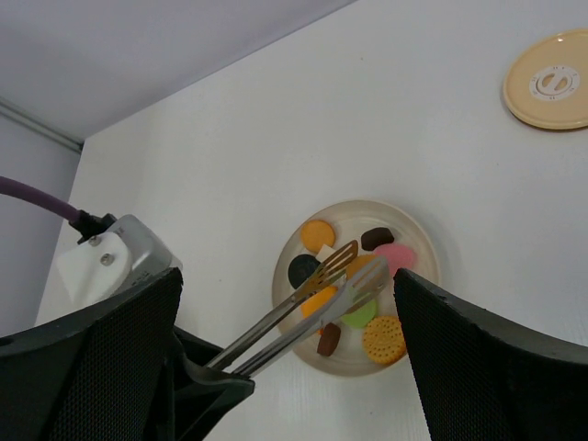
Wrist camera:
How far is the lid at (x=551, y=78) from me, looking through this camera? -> roughly 369mm
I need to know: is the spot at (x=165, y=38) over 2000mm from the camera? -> no
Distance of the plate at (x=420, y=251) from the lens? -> roughly 377mm
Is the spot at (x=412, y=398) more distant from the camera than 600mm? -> no
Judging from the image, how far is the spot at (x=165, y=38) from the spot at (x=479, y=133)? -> roughly 582mm
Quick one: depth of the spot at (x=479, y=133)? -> roughly 399mm
